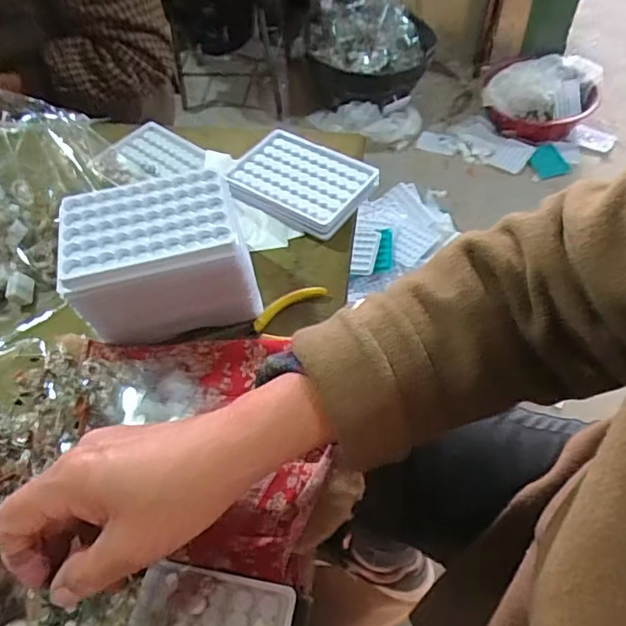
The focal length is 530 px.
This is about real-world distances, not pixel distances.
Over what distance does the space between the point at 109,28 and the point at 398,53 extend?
119.2cm

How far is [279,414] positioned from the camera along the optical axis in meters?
0.267

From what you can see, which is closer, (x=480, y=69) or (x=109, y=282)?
(x=109, y=282)

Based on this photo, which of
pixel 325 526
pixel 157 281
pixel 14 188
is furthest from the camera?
pixel 14 188

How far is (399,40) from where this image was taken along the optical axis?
1794mm

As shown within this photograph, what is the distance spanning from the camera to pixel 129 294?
38.1 cm

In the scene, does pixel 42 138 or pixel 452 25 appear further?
pixel 452 25

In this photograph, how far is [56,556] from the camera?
0.284 metres

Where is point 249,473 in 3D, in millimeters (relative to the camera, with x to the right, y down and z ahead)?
(-31, 79, 262)

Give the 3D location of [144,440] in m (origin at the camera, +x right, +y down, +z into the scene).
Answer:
(-0.084, 0.064, 0.266)

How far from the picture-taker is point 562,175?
164.4 centimetres

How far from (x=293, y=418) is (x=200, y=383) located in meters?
0.154

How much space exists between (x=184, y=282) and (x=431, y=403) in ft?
0.653

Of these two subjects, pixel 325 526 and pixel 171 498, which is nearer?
pixel 171 498

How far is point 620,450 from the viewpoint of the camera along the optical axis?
0.194 metres

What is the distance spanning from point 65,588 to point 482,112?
1837 mm

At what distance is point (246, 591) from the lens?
32.3cm

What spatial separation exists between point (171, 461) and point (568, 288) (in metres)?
0.216

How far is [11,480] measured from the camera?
33.4 cm

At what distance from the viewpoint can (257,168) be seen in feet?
1.751

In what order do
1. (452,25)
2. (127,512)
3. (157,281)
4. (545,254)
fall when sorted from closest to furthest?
(127,512) → (545,254) → (157,281) → (452,25)

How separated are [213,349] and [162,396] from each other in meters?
0.051

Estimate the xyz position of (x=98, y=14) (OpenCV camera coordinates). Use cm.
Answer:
(-28.5, -39.6, 70.8)
